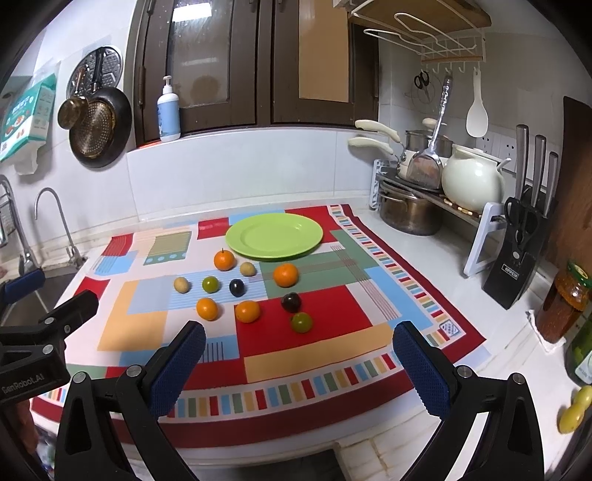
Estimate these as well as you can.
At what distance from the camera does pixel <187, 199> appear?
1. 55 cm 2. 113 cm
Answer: 1.
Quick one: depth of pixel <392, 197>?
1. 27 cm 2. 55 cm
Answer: 2.
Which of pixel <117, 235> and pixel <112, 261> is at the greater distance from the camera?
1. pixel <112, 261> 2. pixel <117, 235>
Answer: 2.
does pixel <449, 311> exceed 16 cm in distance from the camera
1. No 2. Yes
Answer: 2.
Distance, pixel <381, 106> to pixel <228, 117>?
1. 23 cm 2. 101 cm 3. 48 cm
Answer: 3.
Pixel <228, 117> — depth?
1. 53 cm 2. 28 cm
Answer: 1.
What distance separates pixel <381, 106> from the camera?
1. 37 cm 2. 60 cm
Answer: 2.
